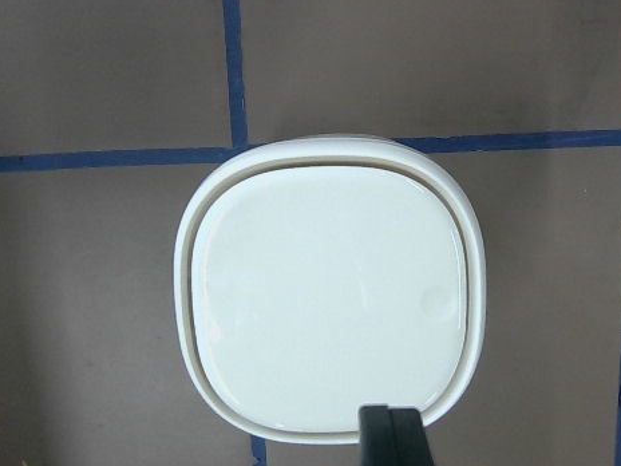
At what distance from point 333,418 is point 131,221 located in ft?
0.651

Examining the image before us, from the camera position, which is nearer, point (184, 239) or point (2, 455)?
point (184, 239)

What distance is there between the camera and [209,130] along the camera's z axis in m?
0.381

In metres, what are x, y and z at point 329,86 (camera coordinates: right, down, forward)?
(0.012, -0.088, 0.370)

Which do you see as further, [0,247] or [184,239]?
[0,247]

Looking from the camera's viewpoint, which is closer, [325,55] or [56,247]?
[325,55]

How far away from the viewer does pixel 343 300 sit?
0.256 meters

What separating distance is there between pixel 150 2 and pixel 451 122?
0.631 ft

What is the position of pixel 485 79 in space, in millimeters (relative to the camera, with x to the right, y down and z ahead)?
(104, -92, 362)

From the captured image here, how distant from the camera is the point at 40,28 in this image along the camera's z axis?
0.375m

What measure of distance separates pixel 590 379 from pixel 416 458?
317mm

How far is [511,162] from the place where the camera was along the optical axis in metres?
0.372

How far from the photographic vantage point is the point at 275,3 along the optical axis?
1.186 ft

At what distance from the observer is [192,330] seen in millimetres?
268

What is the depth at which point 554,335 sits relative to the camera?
0.394 metres

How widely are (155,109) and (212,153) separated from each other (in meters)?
0.043

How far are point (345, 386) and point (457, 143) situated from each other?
0.177 meters

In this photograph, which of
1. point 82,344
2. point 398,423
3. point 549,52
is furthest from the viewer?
point 82,344

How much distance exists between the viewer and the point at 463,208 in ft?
0.816

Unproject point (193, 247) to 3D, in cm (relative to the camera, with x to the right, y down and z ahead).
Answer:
(-4.8, 0.6, 25.8)

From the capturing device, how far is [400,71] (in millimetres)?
365

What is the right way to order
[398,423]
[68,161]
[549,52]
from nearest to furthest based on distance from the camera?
1. [398,423]
2. [549,52]
3. [68,161]

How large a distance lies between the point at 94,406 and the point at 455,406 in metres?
0.243
